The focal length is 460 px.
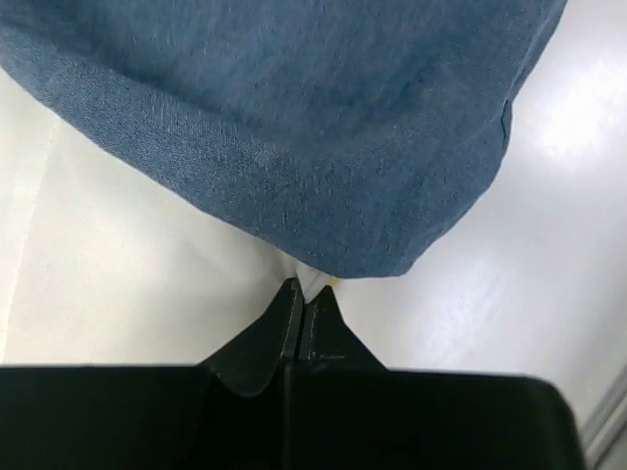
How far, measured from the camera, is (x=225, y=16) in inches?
8.79

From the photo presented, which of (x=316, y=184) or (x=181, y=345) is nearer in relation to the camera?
(x=316, y=184)

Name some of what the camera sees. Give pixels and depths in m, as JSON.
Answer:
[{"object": "blue hem", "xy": [302, 109], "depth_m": 0.220}]

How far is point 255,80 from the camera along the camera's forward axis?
8.80 inches

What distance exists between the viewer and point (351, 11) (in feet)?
0.719

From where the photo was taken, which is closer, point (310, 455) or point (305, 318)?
point (310, 455)

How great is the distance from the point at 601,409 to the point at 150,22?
13.90 inches

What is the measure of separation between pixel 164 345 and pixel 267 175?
13.4cm

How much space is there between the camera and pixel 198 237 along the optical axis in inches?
10.25

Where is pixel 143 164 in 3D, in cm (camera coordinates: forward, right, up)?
(21.5, -7.9, 3.3)

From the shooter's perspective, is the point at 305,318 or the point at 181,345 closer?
the point at 305,318

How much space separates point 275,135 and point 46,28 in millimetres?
110

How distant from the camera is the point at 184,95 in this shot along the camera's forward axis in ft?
0.735

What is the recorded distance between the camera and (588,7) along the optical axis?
0.256 metres

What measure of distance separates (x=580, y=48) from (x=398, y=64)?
12.4 centimetres

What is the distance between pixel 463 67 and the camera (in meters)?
0.208

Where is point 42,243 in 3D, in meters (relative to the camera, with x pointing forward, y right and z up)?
(0.276, -0.161, -0.005)

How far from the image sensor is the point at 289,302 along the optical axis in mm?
121
